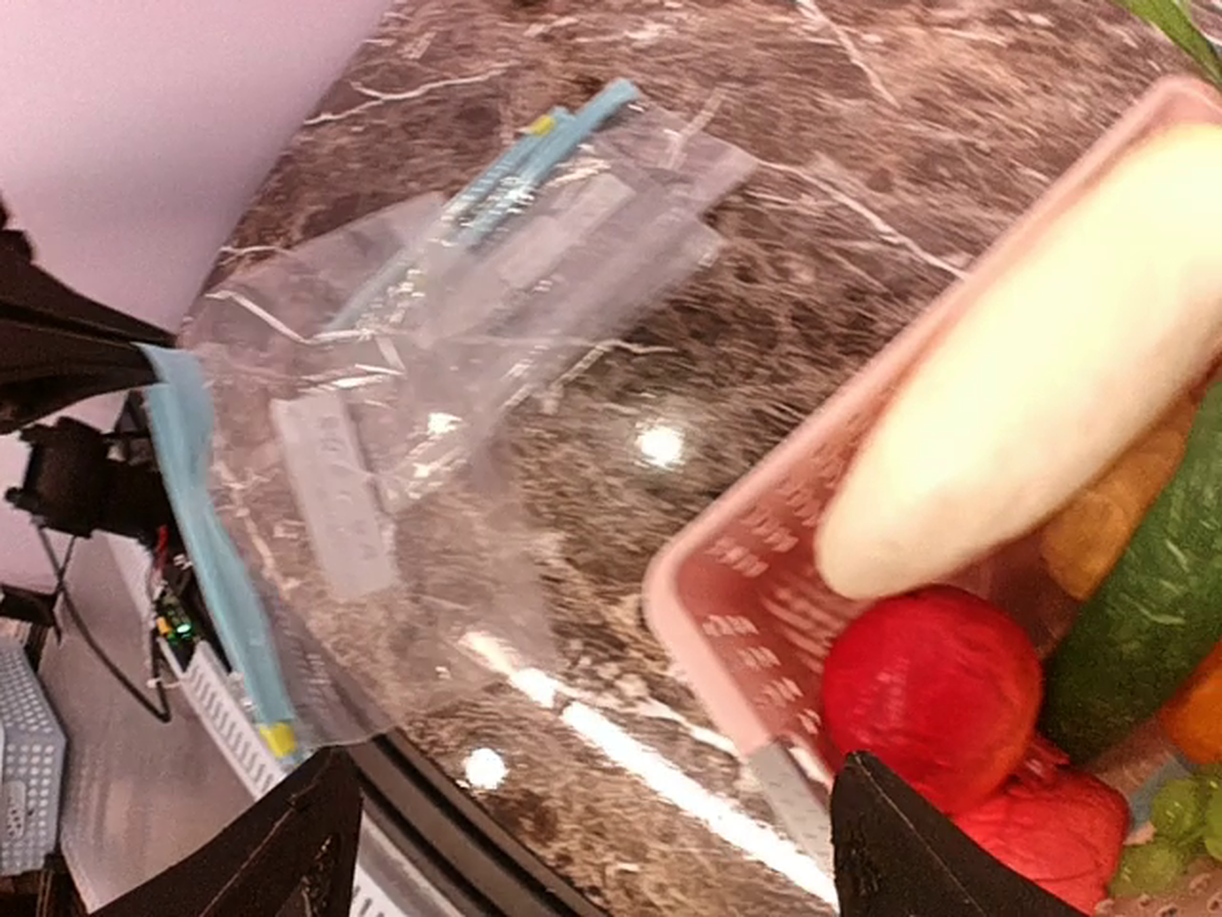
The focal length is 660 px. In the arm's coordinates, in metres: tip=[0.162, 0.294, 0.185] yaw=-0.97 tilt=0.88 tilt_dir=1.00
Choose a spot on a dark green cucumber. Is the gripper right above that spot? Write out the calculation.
Dark green cucumber: at (1148, 629)
Spot straight below the gripper: (734, 740)
Offset right in the image ~ 0.121 m
Offset up in the image ~ 0.018 m
Image right, in the arm's axes = (cos(yaw), sin(yaw)) = (cos(-0.97), sin(-0.97)) = (0.565, -0.825)
Image up, in the arm's axes = (-sin(yaw), cos(yaw)) = (0.825, 0.565)
Move = offset right * image right + offset up * image up = 0.121 * (0.565, -0.825) + 0.018 * (0.825, 0.565) = (0.083, -0.090) m
Target = tip + move = (0.162, 0.294) + (0.083, -0.090) = (0.245, 0.204) m
Distance to move = sqrt(0.083**2 + (-0.090)**2) = 0.122 m
Lined up (within 0.02 m)? 0.122 >= 0.02, so no
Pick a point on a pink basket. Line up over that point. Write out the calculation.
Pink basket: at (739, 606)
Spot straight below the gripper: (734, 740)
Offset right in the image ~ -0.003 m
Offset up in the image ~ 0.042 m
Image right, in the arm's axes = (cos(yaw), sin(yaw)) = (cos(-0.97), sin(-0.97)) = (0.565, -0.825)
Image up, in the arm's axes = (-sin(yaw), cos(yaw)) = (0.825, 0.565)
Move = offset right * image right + offset up * image up = -0.003 * (0.565, -0.825) + 0.042 * (0.825, 0.565) = (0.033, 0.026) m
Target = tip + move = (0.162, 0.294) + (0.033, 0.026) = (0.195, 0.320) m
Distance to move = sqrt(0.033**2 + 0.026**2) = 0.042 m
Lined up before moving (within 0.02 m)? 0.042 >= 0.02, so no
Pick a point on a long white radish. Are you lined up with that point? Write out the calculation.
Long white radish: at (1072, 354)
Spot straight below the gripper: (734, 740)
Offset right in the image ~ 0.104 m
Offset up in the image ~ 0.089 m
Image right, in the arm's axes = (cos(yaw), sin(yaw)) = (cos(-0.97), sin(-0.97)) = (0.565, -0.825)
Image up, in the arm's axes = (-sin(yaw), cos(yaw)) = (0.825, 0.565)
Move = offset right * image right + offset up * image up = 0.104 * (0.565, -0.825) + 0.089 * (0.825, 0.565) = (0.132, -0.036) m
Target = tip + move = (0.162, 0.294) + (0.132, -0.036) = (0.294, 0.258) m
Distance to move = sqrt(0.132**2 + (-0.036)**2) = 0.137 m
Lined up (within 0.02 m)? 0.137 >= 0.02, so no
